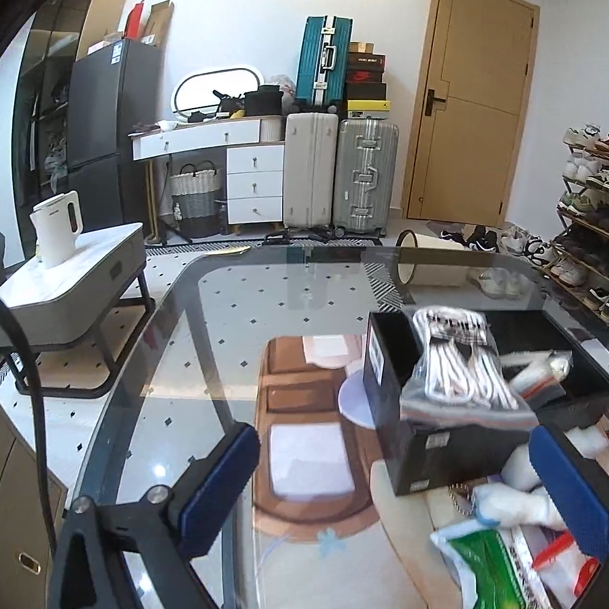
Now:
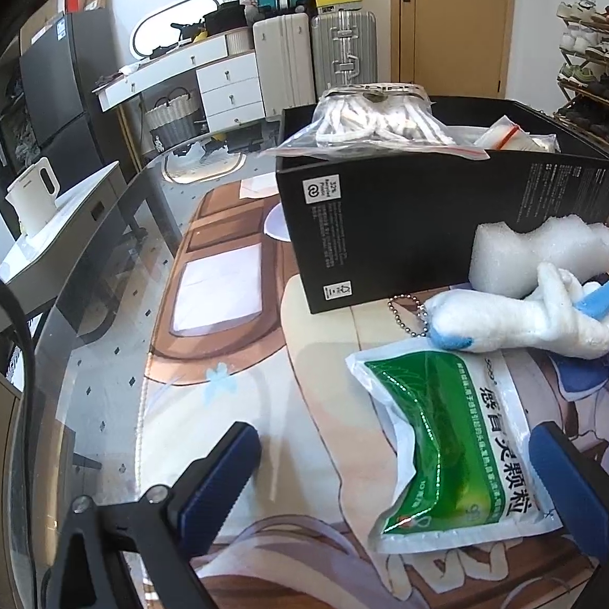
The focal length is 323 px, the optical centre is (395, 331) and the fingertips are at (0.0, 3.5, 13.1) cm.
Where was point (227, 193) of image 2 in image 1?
[292, 350]
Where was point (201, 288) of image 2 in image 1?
[293, 457]
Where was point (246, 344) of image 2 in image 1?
[347, 516]
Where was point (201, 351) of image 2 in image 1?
[308, 516]
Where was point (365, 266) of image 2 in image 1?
[441, 472]
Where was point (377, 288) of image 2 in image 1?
[443, 482]
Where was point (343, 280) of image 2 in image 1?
[424, 479]
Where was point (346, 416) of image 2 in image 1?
[427, 568]
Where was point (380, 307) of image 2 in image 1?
[442, 493]
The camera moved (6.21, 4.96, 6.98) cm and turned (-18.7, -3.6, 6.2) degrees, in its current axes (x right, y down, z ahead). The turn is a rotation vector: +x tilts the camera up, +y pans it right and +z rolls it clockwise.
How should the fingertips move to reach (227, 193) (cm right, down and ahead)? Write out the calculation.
In image 1: (292, 350)
Lens distortion: too large to triangulate
Depth ≈ 23.9 cm
Right of the camera ≈ -14.8 cm
Down from the camera ≈ -12.2 cm
From the fingertips = (right, down, depth) − fingertips = (-14.8, -12.2, 23.9) − (0.0, 3.5, 13.1) = (-14.8, -15.7, 10.8) cm
Between the fingers? no
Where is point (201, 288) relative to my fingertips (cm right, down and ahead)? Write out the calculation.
In image 1: (293, 457)
Lens distortion: too large to triangulate
Depth ≈ 16.5 cm
Right of the camera ≈ -11.5 cm
Down from the camera ≈ -2.5 cm
From the fingertips = (right, down, depth) − fingertips = (-11.5, -2.5, 16.5) − (0.0, 3.5, 13.1) = (-11.5, -6.0, 3.4) cm
Between the fingers? no
